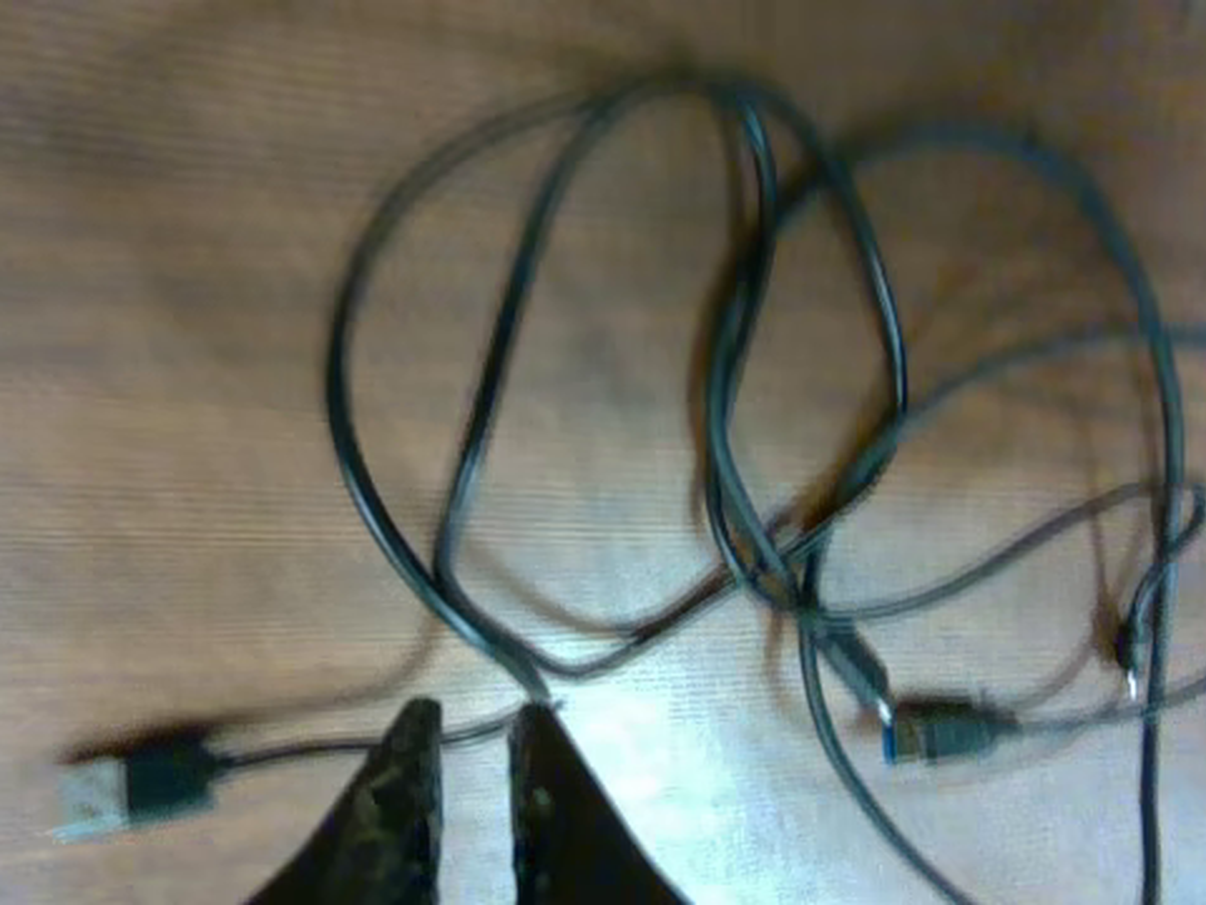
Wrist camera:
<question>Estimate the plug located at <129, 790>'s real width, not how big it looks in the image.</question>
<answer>~1.5 centimeters.</answer>
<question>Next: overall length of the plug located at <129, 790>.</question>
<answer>~3.2 centimeters.</answer>
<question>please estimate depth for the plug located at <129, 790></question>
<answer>~16.1 centimeters.</answer>
